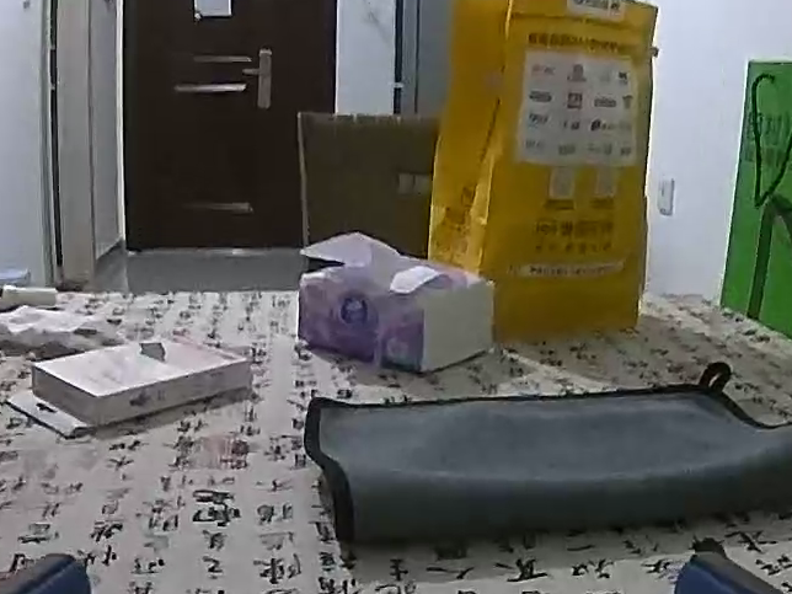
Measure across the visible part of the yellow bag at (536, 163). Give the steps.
Physical span ≈ 19.2 cm
Opposite edges: (437, 159), (646, 168)
Apparent span = √((646 - 437)² + (168 - 159)²) = 209 px
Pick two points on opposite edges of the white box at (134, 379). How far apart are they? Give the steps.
Physical span ≈ 14.9 cm
Opposite edges: (42, 399), (244, 356)
Apparent span = √((244 - 42)² + (399 - 356)²) = 207 px
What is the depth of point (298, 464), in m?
0.534
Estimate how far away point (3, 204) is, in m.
3.119
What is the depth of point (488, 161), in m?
0.792
